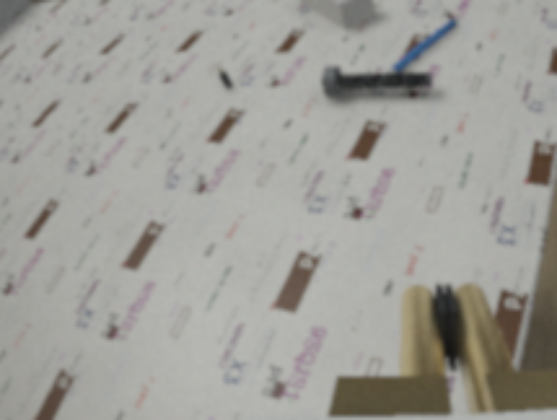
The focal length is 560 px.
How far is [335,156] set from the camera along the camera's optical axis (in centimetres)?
47.1

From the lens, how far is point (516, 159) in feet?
1.349

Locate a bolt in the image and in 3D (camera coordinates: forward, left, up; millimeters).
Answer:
(371,81), at (499, -83, 119)

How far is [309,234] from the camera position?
422 millimetres

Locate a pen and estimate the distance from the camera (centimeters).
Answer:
(423, 47), 53.4 centimeters

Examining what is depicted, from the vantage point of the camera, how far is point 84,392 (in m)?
0.387

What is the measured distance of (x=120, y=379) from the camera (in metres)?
0.385

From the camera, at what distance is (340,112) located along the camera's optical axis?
0.509 metres

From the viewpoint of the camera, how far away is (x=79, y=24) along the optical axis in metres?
0.877
